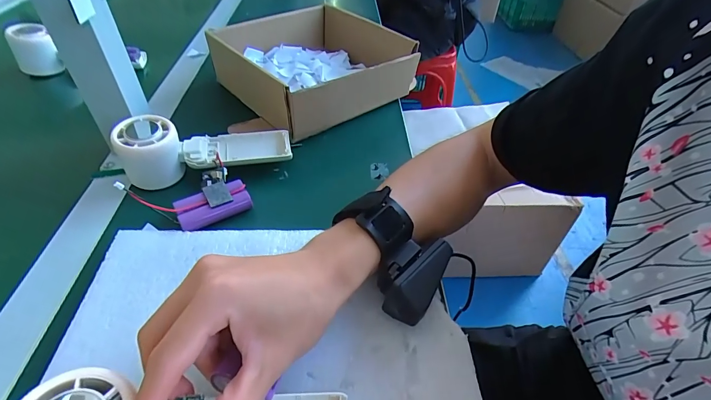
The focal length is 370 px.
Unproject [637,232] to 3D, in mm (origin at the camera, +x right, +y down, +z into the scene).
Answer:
(163, 19, 215)

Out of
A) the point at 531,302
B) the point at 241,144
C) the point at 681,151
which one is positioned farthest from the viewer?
the point at 531,302

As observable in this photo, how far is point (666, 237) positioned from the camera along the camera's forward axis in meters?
0.212

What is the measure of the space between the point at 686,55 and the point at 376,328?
242 millimetres

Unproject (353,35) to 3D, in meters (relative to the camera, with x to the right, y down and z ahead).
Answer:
(-0.002, -0.245, 0.551)

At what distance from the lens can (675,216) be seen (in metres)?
0.208

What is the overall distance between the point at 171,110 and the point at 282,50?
0.624ft

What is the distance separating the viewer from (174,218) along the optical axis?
0.329m

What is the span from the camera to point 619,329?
230mm

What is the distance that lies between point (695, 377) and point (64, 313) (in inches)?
16.22

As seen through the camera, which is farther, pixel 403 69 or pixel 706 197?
pixel 403 69

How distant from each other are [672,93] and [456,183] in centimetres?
15.9

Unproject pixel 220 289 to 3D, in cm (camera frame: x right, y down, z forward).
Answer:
(-6.7, 4.5, 18.5)

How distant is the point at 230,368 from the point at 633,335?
23.7 cm

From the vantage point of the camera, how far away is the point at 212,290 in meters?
0.183

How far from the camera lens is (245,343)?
0.195 metres

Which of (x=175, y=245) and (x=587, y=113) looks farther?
(x=175, y=245)

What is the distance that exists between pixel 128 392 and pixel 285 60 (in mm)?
464

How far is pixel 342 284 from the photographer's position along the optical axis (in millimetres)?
232

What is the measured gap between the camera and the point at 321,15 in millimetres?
553

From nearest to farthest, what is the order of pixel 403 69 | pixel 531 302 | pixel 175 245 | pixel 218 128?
pixel 175 245
pixel 403 69
pixel 218 128
pixel 531 302

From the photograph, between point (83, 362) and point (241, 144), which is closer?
point (83, 362)

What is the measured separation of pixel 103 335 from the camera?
258mm
